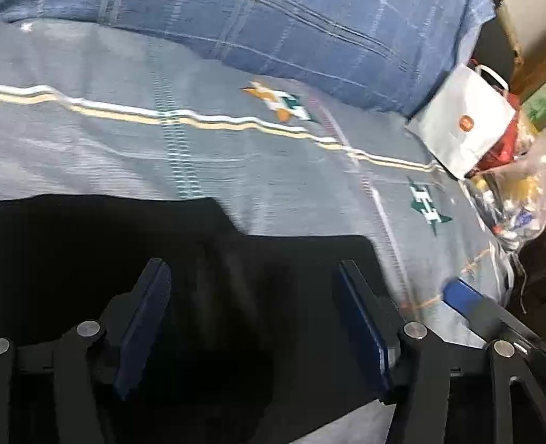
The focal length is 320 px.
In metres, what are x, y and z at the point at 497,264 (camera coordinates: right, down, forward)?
(0.522, 0.112, 0.620)

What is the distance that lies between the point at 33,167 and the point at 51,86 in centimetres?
8.1

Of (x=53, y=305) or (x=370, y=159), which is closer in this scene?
(x=53, y=305)

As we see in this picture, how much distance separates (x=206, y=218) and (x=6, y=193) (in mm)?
123

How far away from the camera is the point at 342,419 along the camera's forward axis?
20.7 centimetres

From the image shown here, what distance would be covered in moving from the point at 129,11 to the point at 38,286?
0.309 metres

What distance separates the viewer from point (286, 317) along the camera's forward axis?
0.591 ft

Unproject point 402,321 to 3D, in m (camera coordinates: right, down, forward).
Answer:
(0.037, 0.029, 0.086)

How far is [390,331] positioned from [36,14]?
0.385 meters

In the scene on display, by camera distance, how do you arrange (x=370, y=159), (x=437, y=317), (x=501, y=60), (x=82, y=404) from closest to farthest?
(x=82, y=404), (x=437, y=317), (x=370, y=159), (x=501, y=60)

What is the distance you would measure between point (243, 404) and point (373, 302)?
0.095m

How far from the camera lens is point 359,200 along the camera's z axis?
34.2 centimetres

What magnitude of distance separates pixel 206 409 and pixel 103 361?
3.46 inches

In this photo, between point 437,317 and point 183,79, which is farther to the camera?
point 437,317

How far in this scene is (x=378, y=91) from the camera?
571 millimetres

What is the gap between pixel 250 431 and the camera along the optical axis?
0.459ft

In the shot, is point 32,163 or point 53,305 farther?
point 32,163

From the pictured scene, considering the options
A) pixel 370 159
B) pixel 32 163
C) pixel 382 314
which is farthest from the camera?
pixel 370 159

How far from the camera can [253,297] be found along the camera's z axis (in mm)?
174

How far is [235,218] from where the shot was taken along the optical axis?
9.10 inches

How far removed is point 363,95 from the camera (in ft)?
1.842

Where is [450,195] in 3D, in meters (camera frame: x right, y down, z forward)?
(0.352, -0.045, 0.573)

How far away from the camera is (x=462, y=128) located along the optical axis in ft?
1.966
